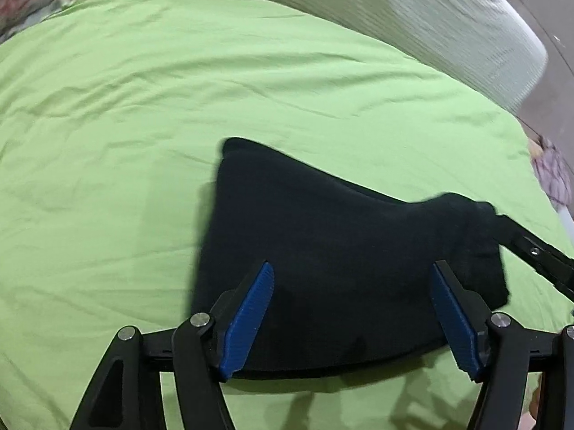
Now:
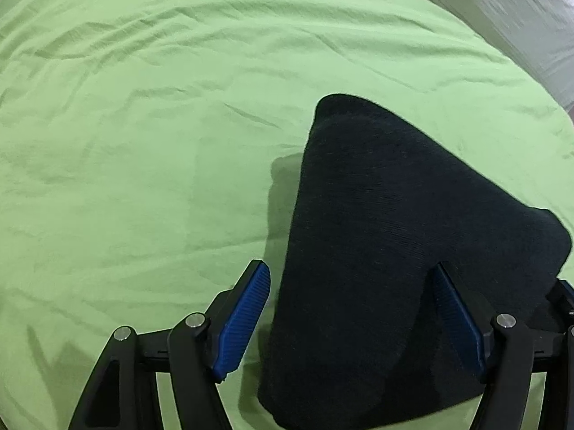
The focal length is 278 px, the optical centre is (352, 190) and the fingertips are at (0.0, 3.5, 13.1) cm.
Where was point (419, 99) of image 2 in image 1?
[340, 126]
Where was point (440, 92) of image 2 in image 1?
[363, 116]
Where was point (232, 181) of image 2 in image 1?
[178, 205]
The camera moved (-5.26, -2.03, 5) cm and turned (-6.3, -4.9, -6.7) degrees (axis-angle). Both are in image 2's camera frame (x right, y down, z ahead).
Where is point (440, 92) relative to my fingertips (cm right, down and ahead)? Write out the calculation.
Same point in image 1: (363, 116)
Lens distortion: too large to triangulate
Depth ≈ 31.5 cm
Right of the camera ≈ 10.9 cm
Down from the camera ≈ -12.1 cm
From the fingertips = (right, down, depth) − fingertips = (10.9, -12.1, 31.5) − (0.0, 3.5, 13.1) = (10.9, -15.6, 18.4) cm
Between the fingers? no
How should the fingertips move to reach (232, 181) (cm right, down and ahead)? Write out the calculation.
Same point in image 1: (178, 205)
Lens distortion: large, but it mostly cancels out here
Corrected for the turn = (178, 205) rotated by (6.3, 4.9, 6.7) degrees = (210, 156)
Parallax in y = 156 − 181 = -25 px
Pixels from centre = 156 − 190 = -34 px
Depth = (focal length × move down − pixels from centre × move ahead) ÷ parallax = (278 × (-2.03) − (-34) × 5) ÷ (-25) = (-564.34 − (-170)) ÷ (-25) = -394.34 ÷ (-25) = 15.8 cm
Right of the camera ≈ -7.3 cm
Down from the camera ≈ -0.6 cm
From the fingertips = (right, down, depth) − fingertips = (-7.3, -0.6, 15.8) − (0.0, 3.5, 13.1) = (-7.3, -4.1, 2.7) cm
Between the fingers? no
